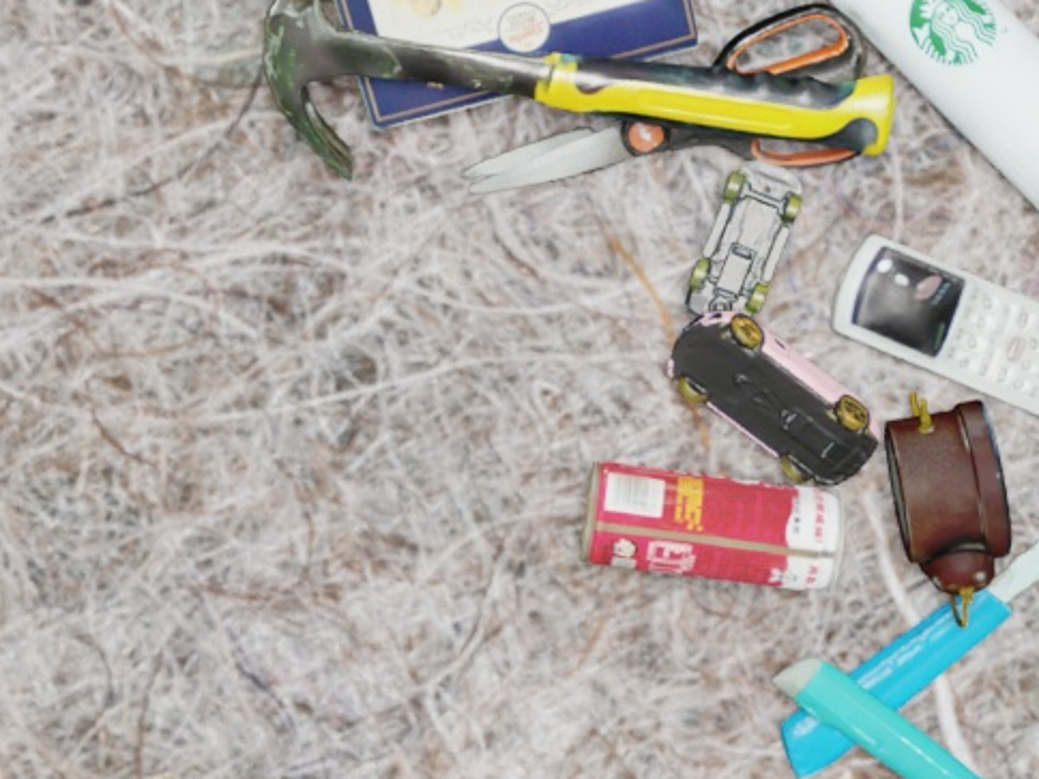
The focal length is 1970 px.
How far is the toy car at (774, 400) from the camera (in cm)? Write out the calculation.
Endpoints: (682, 329), (863, 467)
Physical span ≈ 12.1 cm
Span in pixels = √((863 - 682)² + (467 - 329)²) = 228 px
Depth = focal length × physical span / span in pixels = 1970 × 12.1 / 228 = 104.5 cm
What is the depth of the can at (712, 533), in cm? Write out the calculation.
Endpoints: (585, 510), (841, 544)
Physical span ≈ 13.5 cm
Span in pixels = √((841 - 585)² + (544 - 510)²) = 258 px
Depth = focal length × physical span / span in pixels = 1970 × 13.5 / 258 = 103.1 cm
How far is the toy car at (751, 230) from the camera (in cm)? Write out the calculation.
Endpoints: (774, 166), (718, 313)
Physical span ≈ 8.4 cm
Span in pixels = √((774 - 718)² + (313 - 166)²) = 157 px
Depth = focal length × physical span / span in pixels = 1970 × 8.4 / 157 = 105.4 cm
